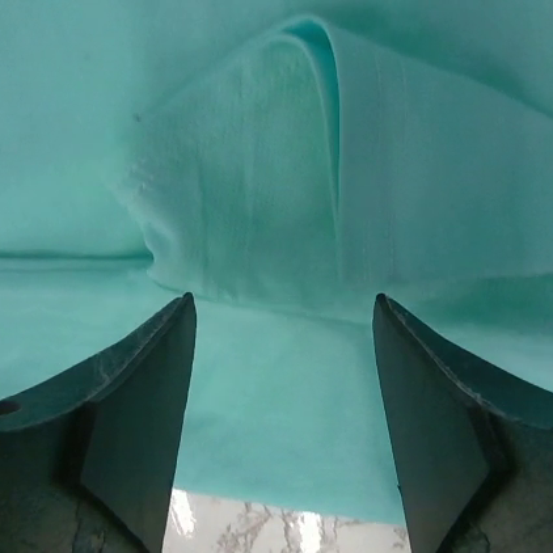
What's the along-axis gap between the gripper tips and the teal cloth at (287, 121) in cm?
about 5.1cm
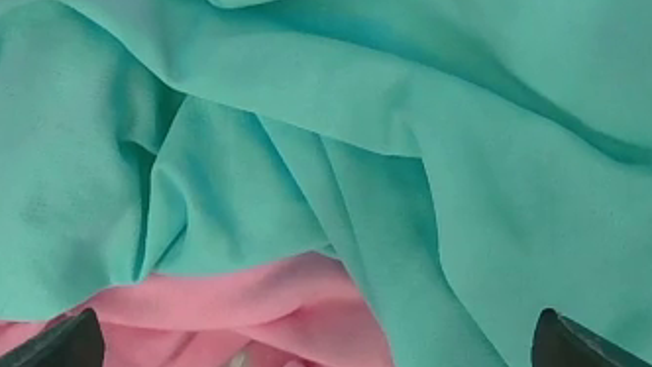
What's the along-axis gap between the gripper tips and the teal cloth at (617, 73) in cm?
about 7.3cm
